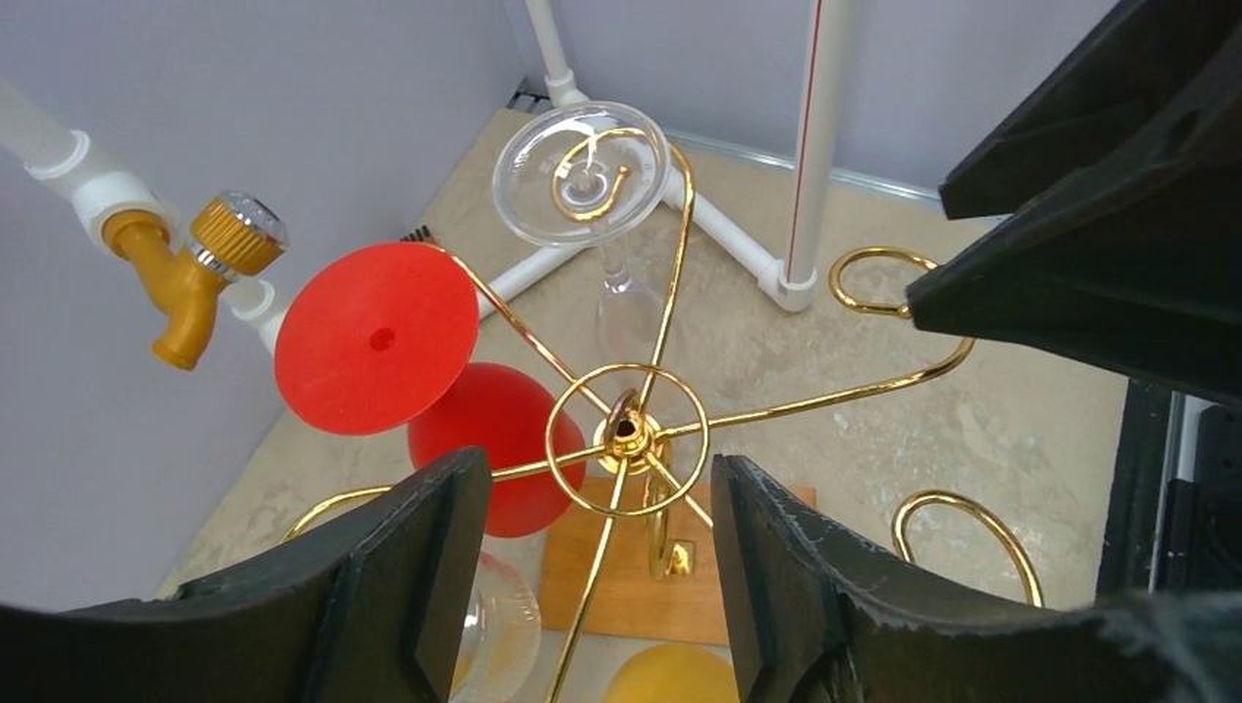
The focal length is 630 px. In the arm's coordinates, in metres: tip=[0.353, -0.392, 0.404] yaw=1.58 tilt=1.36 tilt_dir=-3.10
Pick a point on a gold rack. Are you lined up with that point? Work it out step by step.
Gold rack: pixel (631, 445)
Going straight down, the gripper lands at: (695, 630)
Error right in the picture ≈ -0.001 m
Error up in the picture ≈ 0.026 m
Picture right, in the arm's axes = (cos(yaw), sin(yaw)) = (cos(1.58), sin(1.58)) = (-0.009, 1.000)
Picture up, in the arm's axes = (-sin(yaw), cos(yaw)) = (-1.000, -0.009)
Move = error right × picture right + error up × picture up = -0.001 × (-0.009, 1.000) + 0.026 × (-1.000, -0.009) = (-0.026, -0.001) m
Target = tip + move = (0.353, -0.392) + (-0.026, -0.001) = (0.327, -0.393) m
Length of the move = √((-0.026)² + (-0.001)²) = 0.026 m
Lined up (within 0.02 m)? 0.026 ≥ 0.02, so no
